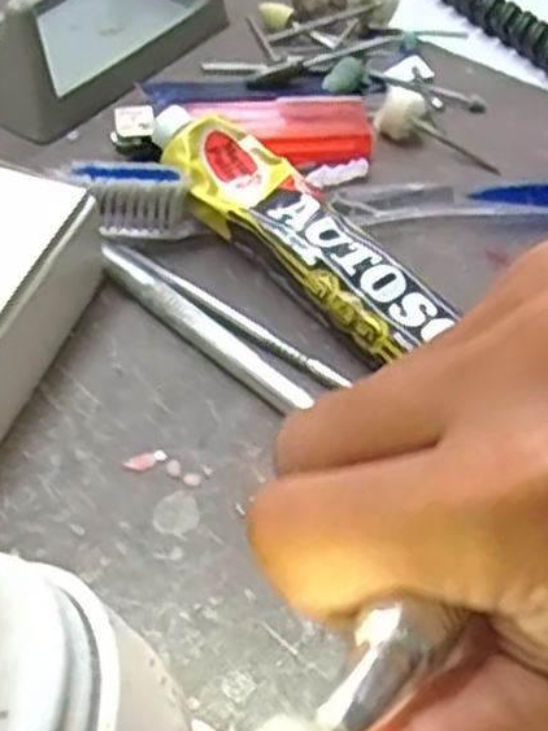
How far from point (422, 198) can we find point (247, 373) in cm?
8.4

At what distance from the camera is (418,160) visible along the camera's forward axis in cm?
32.0

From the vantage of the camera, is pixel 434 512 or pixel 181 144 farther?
pixel 181 144

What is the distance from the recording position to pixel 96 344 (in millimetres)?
264

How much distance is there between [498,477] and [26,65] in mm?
231

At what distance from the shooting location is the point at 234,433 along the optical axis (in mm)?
246

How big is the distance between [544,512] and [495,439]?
0.042ft

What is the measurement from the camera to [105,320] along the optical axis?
27.0 cm

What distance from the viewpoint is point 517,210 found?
11.67 inches

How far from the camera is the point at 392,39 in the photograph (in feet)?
1.174

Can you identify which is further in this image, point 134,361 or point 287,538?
point 134,361

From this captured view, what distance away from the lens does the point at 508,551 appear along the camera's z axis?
0.133 meters

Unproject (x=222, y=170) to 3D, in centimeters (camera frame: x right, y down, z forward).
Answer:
(-1.4, -5.5, 28.2)

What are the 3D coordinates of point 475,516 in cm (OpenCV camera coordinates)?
(2.7, 2.0, 13.3)

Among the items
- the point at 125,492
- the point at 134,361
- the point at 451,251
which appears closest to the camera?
the point at 125,492

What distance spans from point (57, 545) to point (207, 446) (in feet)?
0.142

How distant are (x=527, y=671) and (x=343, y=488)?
39 mm

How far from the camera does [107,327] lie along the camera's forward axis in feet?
0.880

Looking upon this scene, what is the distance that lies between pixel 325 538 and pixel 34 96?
0.707 ft

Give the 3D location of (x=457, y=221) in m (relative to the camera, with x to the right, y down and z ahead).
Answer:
(0.055, -0.043, 0.297)

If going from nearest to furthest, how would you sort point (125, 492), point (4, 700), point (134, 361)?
point (4, 700), point (125, 492), point (134, 361)

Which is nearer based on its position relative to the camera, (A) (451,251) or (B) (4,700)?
(B) (4,700)

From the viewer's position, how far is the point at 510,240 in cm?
29.5
